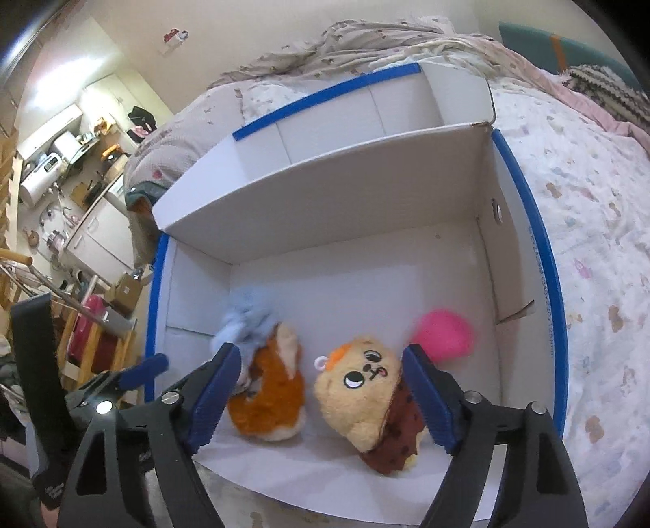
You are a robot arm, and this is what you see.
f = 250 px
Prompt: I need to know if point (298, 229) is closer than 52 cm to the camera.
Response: Yes

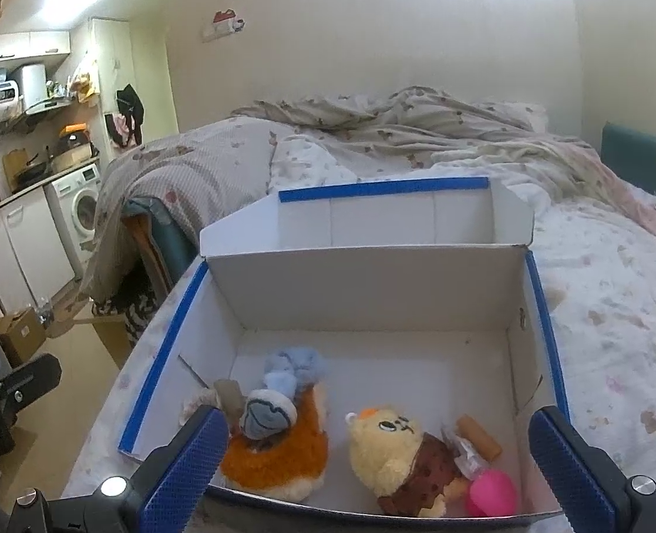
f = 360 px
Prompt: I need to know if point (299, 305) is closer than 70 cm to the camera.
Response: Yes

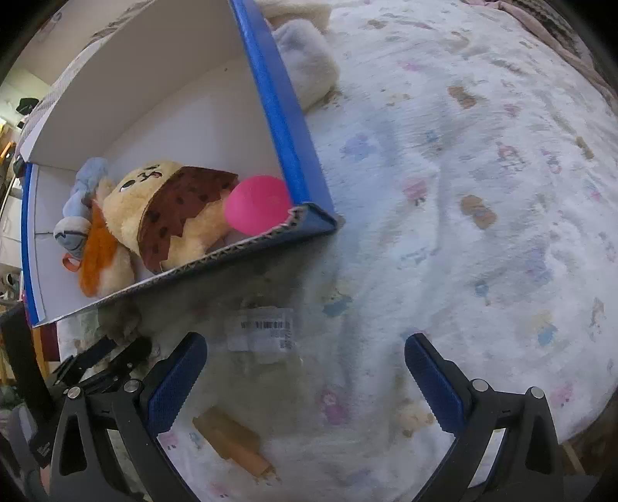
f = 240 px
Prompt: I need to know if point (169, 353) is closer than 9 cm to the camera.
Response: No

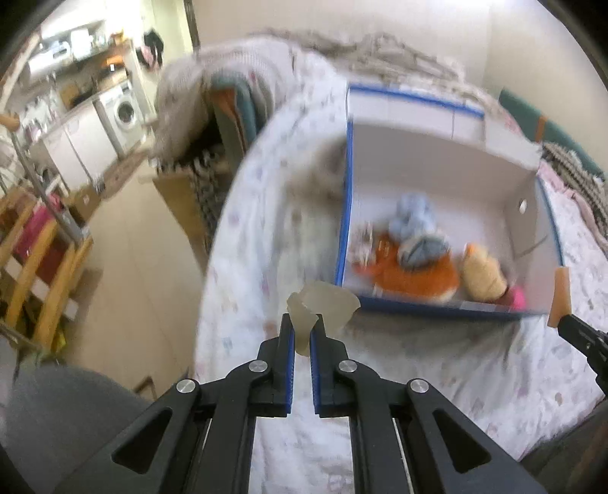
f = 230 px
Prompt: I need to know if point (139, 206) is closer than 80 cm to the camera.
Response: No

